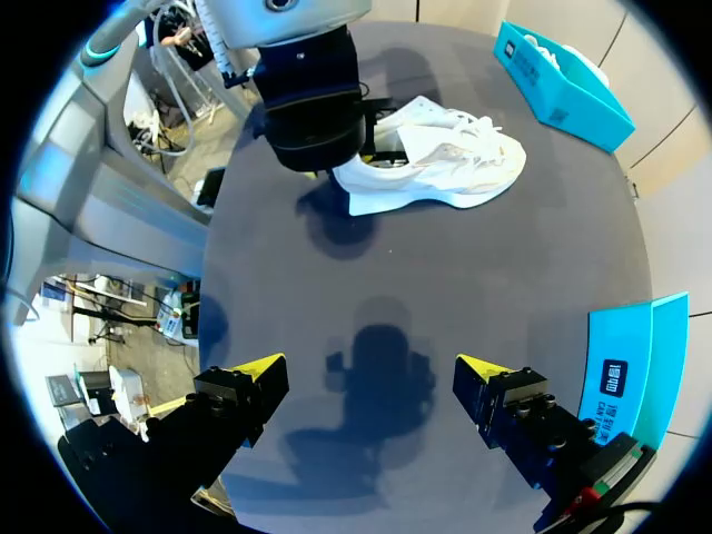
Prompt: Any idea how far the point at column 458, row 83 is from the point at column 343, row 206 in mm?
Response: about 400 mm

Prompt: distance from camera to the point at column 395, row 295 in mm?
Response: about 291 mm

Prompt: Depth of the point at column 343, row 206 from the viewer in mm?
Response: about 318 mm

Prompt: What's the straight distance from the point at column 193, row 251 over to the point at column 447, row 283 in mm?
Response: about 729 mm

